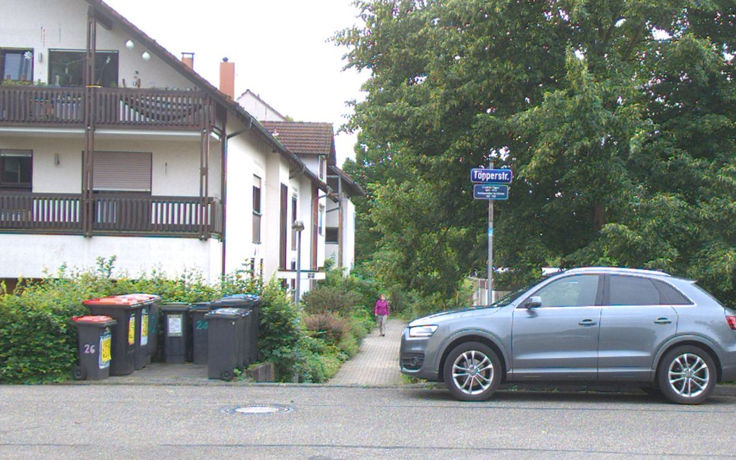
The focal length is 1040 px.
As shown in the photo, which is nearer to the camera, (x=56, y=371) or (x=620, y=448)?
(x=620, y=448)

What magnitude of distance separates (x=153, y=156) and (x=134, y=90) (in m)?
1.87

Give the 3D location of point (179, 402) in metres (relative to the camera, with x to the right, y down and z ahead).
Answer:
(-2.14, 1.88, 12.03)

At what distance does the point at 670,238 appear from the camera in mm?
15846

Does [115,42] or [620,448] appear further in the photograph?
[115,42]

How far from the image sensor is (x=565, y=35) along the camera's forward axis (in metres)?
16.5

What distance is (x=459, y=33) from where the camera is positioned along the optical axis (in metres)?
15.4

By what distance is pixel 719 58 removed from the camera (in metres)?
17.3

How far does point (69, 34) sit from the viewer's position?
101 ft

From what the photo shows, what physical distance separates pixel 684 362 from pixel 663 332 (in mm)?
434

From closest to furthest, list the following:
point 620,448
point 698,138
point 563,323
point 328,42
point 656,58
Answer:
point 620,448
point 563,323
point 656,58
point 698,138
point 328,42

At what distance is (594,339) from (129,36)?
71.8 feet

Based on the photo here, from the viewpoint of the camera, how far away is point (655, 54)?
16.3 m

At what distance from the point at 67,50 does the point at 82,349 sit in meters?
17.2

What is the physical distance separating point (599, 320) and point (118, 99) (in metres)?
20.3

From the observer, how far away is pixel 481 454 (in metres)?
8.55

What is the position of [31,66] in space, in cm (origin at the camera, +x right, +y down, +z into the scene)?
(-955, -443, 3082)

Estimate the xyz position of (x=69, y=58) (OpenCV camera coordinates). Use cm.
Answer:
(-907, -497, 3295)

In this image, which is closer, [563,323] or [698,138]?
[563,323]

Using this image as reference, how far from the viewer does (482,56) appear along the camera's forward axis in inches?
648

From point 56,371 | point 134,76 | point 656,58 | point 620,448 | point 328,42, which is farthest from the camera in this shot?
point 134,76

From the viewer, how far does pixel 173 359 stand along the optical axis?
54.9ft

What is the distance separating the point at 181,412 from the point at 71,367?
4644mm
